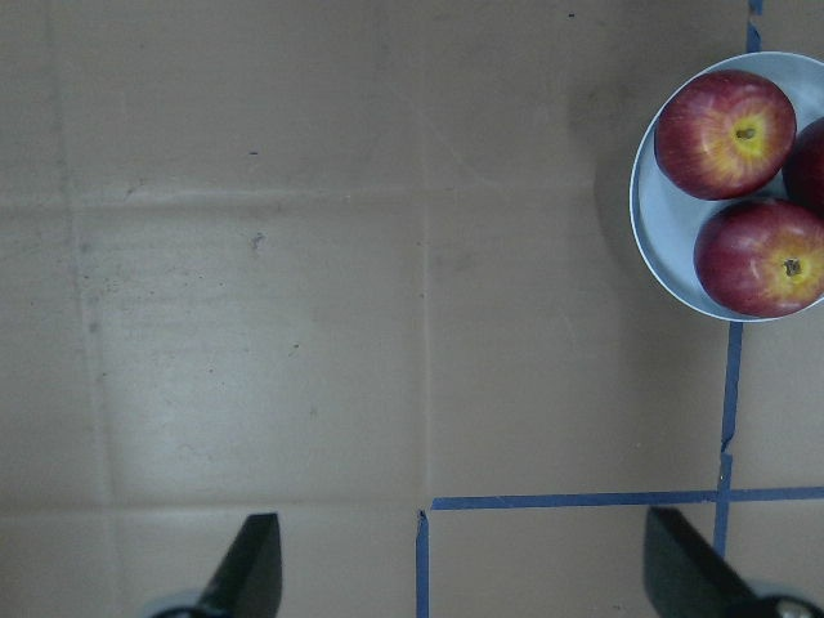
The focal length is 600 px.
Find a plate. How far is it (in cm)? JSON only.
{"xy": [667, 218], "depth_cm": 42.2}
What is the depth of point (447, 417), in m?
0.454
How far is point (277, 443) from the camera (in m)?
0.455
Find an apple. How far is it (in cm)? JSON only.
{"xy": [725, 131], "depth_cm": 35.3}
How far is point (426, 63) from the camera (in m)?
0.410
